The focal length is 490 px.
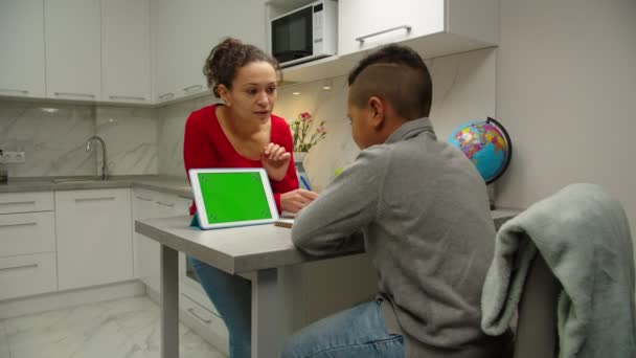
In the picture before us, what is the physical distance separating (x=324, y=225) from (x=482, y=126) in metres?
1.00

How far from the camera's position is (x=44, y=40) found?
330cm

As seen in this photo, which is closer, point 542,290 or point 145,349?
point 542,290

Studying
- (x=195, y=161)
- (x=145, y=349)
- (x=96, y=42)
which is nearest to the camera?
(x=195, y=161)

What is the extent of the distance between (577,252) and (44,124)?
12.7 feet

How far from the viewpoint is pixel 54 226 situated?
3.13 metres

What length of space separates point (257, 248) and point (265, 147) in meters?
0.55

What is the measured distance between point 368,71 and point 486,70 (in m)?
1.05

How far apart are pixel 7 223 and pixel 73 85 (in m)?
1.06

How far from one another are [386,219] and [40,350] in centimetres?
236

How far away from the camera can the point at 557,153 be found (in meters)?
1.68

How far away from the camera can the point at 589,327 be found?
2.33 feet

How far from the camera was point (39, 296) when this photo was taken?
3109 mm

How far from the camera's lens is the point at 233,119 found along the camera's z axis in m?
1.42

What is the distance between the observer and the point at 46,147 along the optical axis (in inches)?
145

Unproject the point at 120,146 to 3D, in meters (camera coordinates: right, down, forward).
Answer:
(-1.63, -0.27, 4.00)

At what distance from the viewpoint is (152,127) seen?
418cm

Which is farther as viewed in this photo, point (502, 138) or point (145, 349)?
point (145, 349)

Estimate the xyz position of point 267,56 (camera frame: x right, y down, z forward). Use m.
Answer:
(-0.15, -0.35, 1.39)

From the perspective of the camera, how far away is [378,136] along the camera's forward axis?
3.25 feet

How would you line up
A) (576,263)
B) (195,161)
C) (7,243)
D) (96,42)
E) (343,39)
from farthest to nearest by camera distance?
(96,42) > (7,243) > (343,39) > (195,161) > (576,263)

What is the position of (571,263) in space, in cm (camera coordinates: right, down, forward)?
(37, 12, 70)

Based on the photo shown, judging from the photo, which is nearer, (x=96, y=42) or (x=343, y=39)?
(x=343, y=39)
